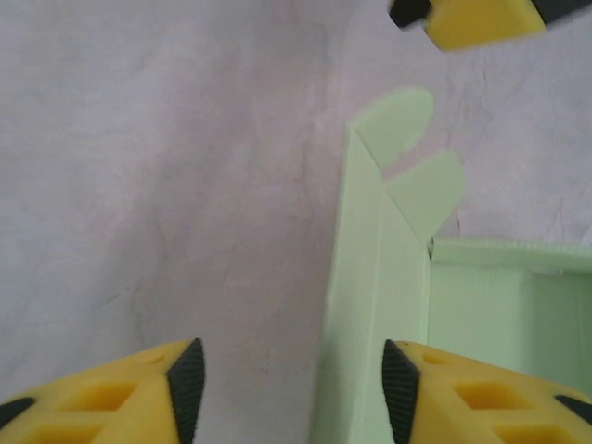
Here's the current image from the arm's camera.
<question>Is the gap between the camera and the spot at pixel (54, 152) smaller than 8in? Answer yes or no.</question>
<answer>no</answer>
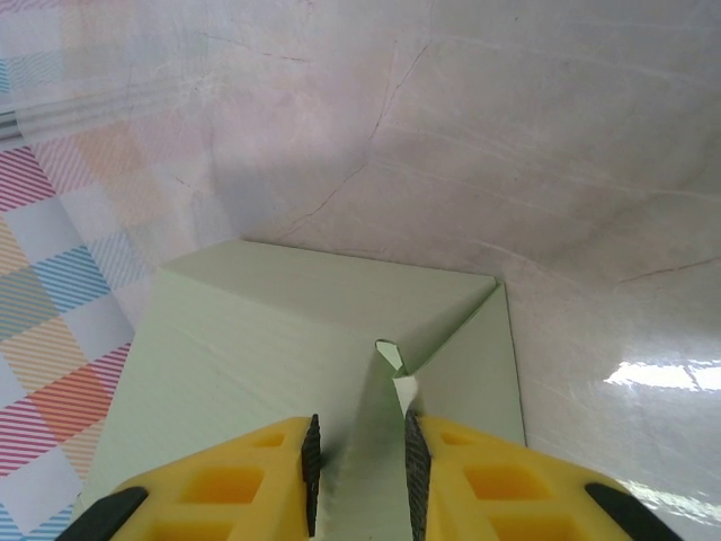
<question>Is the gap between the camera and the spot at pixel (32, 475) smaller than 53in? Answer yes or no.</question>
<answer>yes</answer>
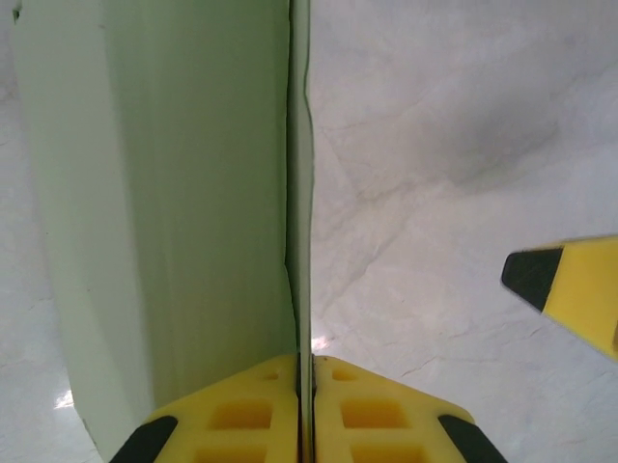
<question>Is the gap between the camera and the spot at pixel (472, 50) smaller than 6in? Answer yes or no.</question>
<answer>no</answer>
